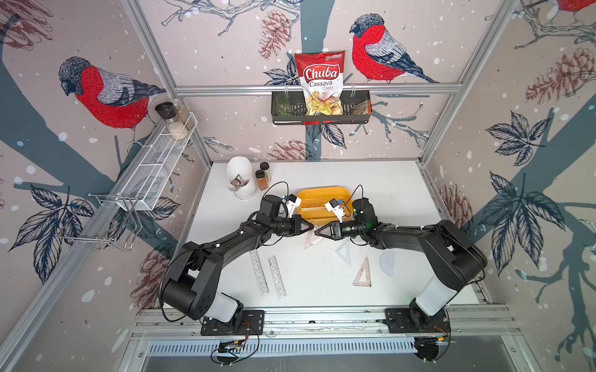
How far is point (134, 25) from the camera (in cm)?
74.9
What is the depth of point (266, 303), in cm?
80.5
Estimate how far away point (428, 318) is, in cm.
62.7
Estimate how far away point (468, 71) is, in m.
0.888
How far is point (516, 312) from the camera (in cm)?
75.4
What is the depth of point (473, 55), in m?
0.857
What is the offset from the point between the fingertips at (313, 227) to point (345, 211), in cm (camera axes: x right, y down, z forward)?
11.8, -6.1, -1.5
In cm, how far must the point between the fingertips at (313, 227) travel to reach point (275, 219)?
15.9
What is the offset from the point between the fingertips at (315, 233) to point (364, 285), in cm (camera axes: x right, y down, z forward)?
18.0, 18.9, -1.2
